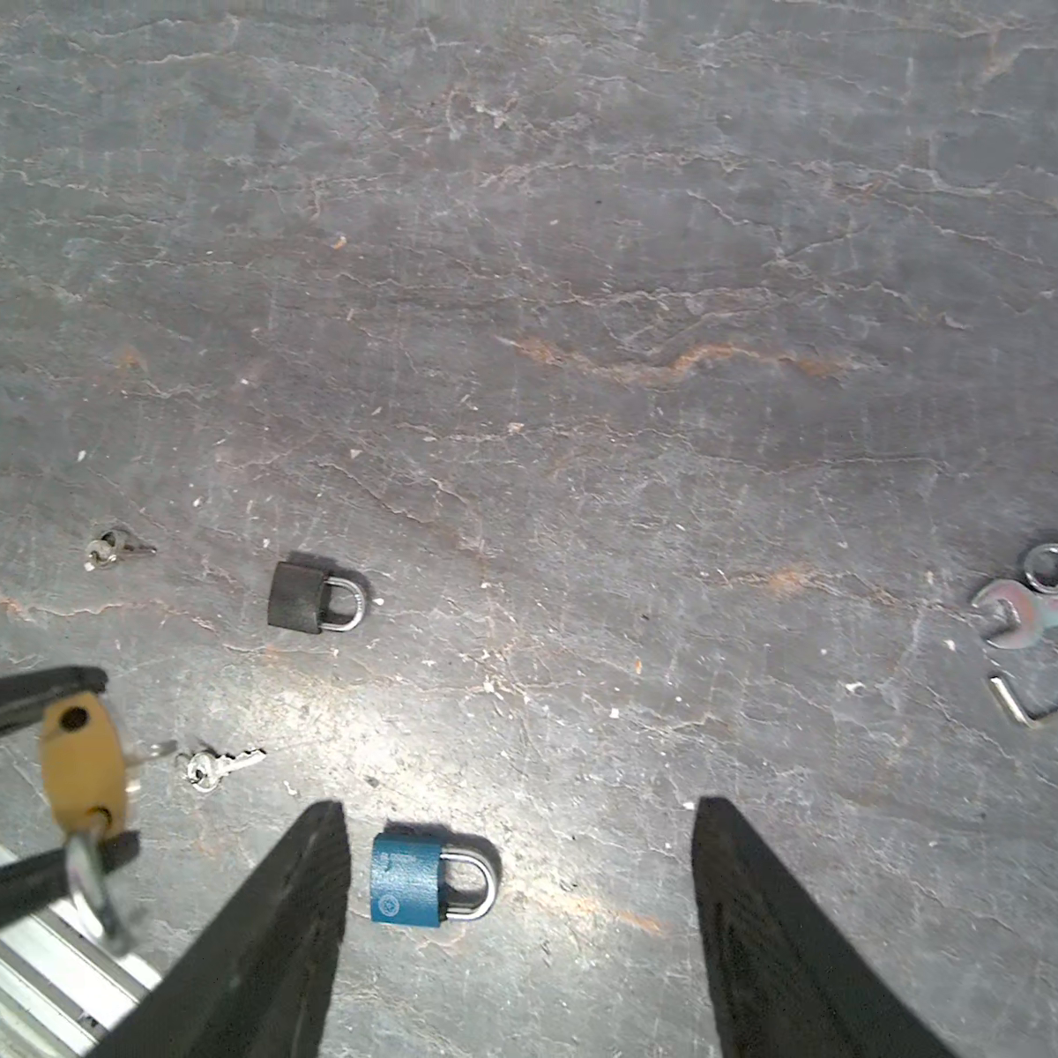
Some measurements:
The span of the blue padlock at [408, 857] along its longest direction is 6 cm.
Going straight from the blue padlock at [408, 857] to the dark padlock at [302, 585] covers 14 cm.
